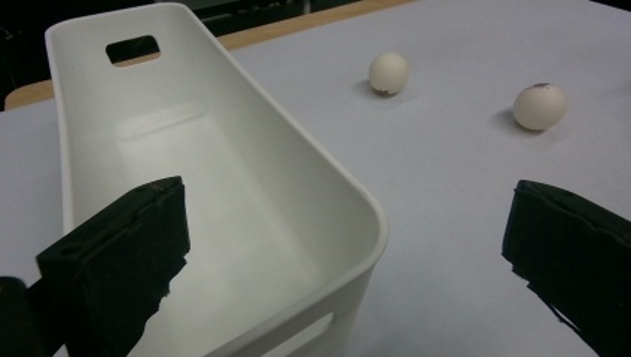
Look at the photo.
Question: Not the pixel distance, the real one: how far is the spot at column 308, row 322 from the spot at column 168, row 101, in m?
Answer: 0.272 metres.

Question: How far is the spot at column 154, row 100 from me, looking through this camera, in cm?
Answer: 29.8 centimetres.

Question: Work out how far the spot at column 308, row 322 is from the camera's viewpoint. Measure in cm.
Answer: 10.1 centimetres.

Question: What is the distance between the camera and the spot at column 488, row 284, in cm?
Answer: 19.4 centimetres.

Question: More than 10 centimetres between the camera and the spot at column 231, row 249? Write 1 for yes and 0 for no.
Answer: 1

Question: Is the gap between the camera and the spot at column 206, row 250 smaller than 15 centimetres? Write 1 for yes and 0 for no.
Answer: 0

